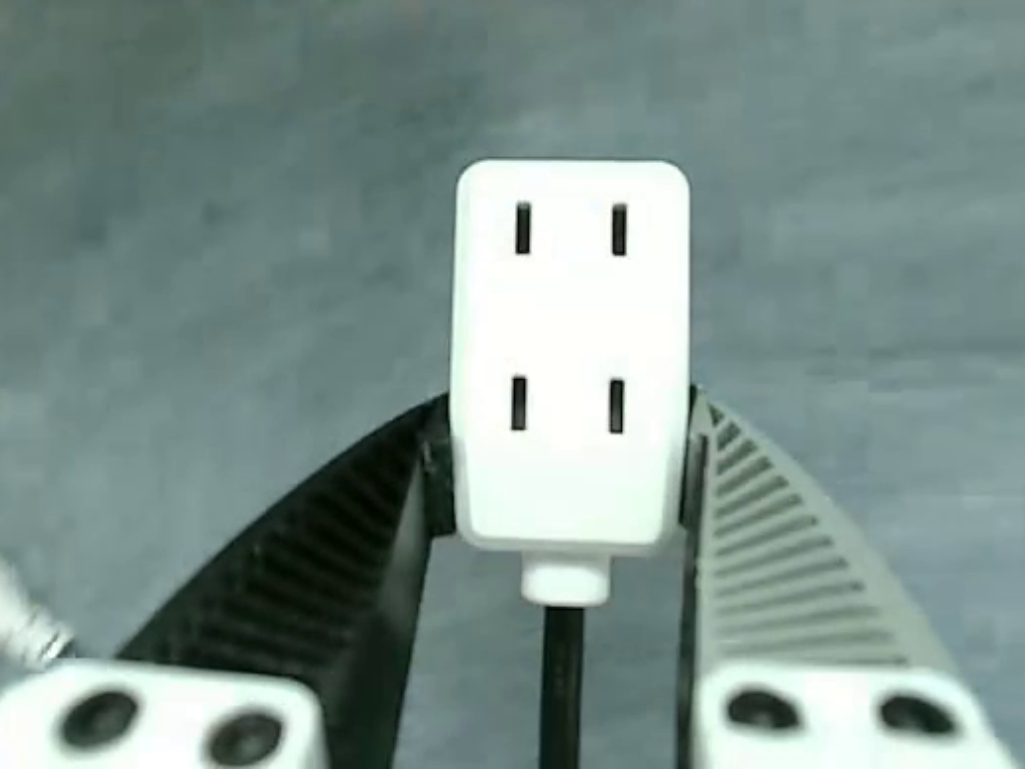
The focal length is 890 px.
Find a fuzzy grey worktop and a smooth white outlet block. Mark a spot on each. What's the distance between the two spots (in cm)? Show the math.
Fuzzy grey worktop: at (918, 56), depth ≈ 15.9 cm
Smooth white outlet block: at (571, 333), depth ≈ 11.7 cm
Offset in the image plane ≈ 7.9 cm
Depth offset = 15.9 - 11.7 = 4.2 cm
Straight-line distance = √(offset in the image plane² + depth offset²) = √(7.9² + 4.2²) = 8.9 cm
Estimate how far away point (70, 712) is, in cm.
7.2
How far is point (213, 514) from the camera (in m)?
0.217
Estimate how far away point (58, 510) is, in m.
0.231
